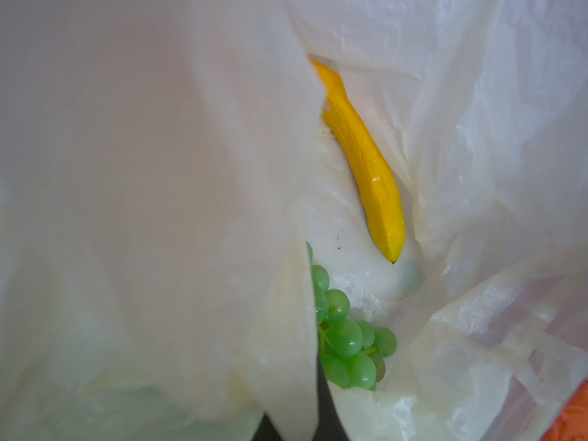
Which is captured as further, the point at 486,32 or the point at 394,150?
the point at 394,150

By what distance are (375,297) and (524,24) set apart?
0.587ft

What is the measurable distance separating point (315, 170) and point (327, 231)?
49mm

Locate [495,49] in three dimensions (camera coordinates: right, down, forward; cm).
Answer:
(10.9, -8.6, 12.7)

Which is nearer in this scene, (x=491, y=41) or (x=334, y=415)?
(x=334, y=415)

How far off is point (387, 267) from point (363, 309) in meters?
0.040

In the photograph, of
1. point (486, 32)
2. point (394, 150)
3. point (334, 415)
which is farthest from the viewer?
point (394, 150)

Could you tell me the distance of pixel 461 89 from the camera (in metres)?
0.139

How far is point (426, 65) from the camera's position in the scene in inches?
5.34

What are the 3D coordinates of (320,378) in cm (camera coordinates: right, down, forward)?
(0.8, 4.2, 7.2)

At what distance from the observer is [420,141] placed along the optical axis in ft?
0.543

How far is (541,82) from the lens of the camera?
12.8 cm

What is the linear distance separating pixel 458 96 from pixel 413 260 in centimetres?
12.8

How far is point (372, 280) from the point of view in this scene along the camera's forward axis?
0.201 meters

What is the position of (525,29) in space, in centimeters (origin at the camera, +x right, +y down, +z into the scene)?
(12.0, -9.2, 12.2)

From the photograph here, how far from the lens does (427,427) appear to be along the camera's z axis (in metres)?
0.113

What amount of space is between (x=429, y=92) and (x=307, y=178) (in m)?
0.100

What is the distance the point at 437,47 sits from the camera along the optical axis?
0.130 meters

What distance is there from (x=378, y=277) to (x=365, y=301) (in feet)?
0.071

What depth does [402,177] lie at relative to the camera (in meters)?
0.187

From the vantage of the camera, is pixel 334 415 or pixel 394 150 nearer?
pixel 334 415

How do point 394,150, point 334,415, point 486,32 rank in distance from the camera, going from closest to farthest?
point 334,415 < point 486,32 < point 394,150

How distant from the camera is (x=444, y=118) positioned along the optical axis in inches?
5.89
